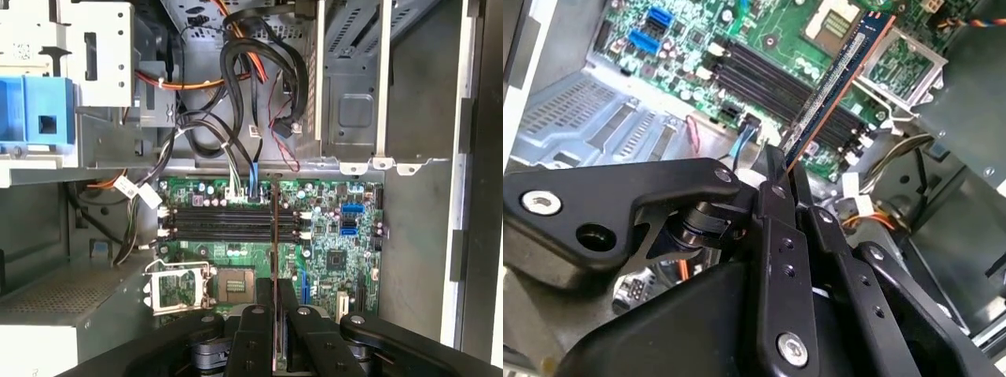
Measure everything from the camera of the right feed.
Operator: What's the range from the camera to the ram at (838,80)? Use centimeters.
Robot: 13.6 cm
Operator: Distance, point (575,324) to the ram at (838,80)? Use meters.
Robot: 0.114 m
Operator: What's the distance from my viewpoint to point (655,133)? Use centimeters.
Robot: 29.0 cm
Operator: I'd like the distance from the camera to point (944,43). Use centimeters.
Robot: 30.0 cm
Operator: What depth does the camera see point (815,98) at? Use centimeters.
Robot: 14.6 cm
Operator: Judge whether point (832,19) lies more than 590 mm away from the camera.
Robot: nope
